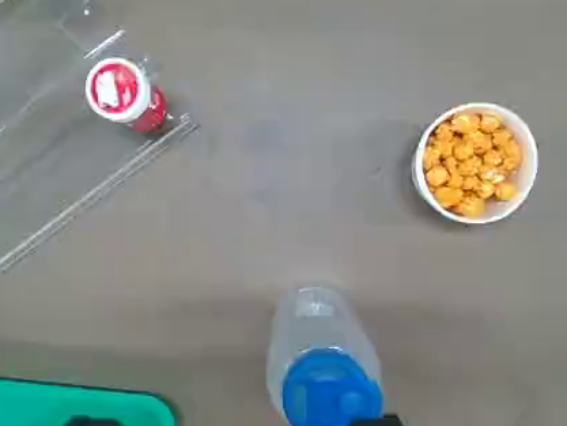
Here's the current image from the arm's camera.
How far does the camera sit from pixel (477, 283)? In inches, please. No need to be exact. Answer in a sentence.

Pixel (477, 283) sits 23 inches from the camera.

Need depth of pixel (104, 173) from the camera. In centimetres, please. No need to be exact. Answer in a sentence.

Pixel (104, 173) has a depth from the camera of 59 centimetres.

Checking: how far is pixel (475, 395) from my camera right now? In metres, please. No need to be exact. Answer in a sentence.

The camera is separated from pixel (475, 395) by 0.59 metres.

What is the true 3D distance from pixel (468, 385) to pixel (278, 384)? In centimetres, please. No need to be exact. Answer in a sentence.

Going straight from pixel (468, 385) to pixel (278, 384) covers 32 centimetres.

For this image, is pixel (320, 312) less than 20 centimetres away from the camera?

no

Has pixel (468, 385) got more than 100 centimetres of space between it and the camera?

no

